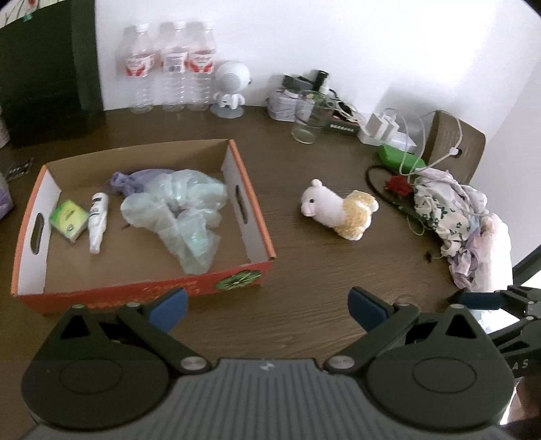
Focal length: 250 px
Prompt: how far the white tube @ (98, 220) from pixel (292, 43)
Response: 22.1 inches

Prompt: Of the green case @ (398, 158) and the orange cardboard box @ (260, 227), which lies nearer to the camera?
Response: The orange cardboard box

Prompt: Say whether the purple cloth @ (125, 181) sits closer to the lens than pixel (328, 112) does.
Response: Yes

